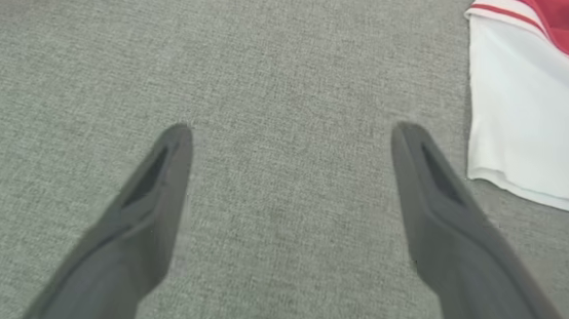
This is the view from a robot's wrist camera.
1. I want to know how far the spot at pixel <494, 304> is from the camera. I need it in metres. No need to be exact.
About 0.07 m.
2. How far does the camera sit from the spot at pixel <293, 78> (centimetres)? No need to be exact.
About 23 cm.
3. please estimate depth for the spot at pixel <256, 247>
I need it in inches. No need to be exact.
About 7 in.
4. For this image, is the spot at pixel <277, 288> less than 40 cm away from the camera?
Yes.
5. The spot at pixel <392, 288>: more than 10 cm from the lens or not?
Yes.
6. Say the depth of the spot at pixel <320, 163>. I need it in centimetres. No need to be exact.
About 20 cm.
